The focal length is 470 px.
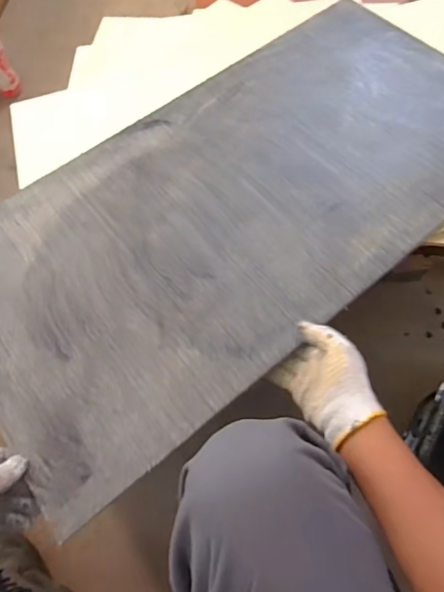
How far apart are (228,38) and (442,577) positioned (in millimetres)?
878

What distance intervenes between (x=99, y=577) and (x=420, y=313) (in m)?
0.703

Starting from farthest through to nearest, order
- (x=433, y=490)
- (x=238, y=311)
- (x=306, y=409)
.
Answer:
(x=238, y=311) → (x=306, y=409) → (x=433, y=490)

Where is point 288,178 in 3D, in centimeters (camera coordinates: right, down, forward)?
(10.5, -18.7, 71.7)

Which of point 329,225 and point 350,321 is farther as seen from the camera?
point 350,321

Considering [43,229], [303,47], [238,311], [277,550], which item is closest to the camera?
[277,550]

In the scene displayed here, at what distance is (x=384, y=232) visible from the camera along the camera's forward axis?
2.216 ft

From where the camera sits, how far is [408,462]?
476 millimetres

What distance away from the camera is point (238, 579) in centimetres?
40.5

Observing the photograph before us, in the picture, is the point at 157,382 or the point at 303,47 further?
the point at 303,47

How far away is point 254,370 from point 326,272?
0.173m

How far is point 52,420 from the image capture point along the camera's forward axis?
1.931 feet

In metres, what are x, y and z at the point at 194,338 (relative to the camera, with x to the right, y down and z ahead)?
(-0.036, 0.052, 0.626)

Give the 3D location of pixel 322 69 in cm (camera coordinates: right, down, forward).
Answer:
(18.4, -41.5, 81.7)

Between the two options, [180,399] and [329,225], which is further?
[329,225]

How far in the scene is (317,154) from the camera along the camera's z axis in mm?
730

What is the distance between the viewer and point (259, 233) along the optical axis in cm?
68.6

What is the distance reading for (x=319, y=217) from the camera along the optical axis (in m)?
0.686

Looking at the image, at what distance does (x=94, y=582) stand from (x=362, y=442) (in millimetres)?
509

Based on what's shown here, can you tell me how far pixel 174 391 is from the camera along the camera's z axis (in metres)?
0.599

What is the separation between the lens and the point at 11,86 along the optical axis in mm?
1173

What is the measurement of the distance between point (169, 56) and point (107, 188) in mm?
324

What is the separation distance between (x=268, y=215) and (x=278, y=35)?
412 millimetres
